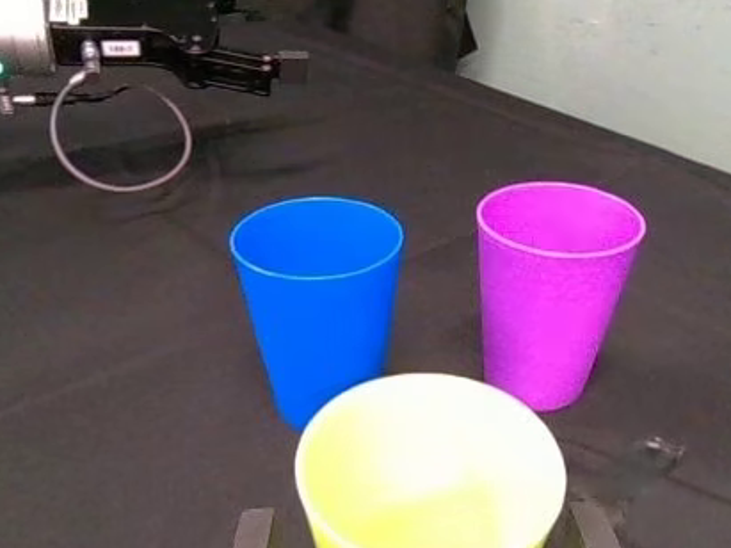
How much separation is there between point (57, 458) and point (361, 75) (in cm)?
53.4

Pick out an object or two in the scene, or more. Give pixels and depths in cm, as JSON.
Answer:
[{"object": "purple cup", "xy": [557, 289], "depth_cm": 25.4}, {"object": "blue cup", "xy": [317, 310], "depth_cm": 24.1}, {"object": "yellow-green cup", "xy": [429, 539], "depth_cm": 19.6}]

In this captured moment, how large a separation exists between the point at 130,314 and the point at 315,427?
0.22 meters

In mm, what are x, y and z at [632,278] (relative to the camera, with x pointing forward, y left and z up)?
(387, -148, -3)

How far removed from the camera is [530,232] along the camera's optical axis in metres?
0.31

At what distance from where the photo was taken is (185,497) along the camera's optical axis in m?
0.26

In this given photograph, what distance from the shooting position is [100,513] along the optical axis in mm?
251

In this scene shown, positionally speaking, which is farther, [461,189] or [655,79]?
[655,79]

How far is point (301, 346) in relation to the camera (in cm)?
25.3

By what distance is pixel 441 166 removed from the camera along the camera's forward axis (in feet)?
1.72

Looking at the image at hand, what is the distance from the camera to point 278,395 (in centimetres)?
28.6

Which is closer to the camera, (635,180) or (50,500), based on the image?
(50,500)

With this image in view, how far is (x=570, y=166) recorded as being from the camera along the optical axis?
0.52m

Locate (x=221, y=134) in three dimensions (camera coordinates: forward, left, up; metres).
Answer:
(0.586, 0.117, 0.112)

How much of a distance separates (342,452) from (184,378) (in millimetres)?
159

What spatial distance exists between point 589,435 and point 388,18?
795 millimetres

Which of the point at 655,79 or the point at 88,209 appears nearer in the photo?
the point at 88,209

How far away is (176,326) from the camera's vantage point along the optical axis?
354 millimetres
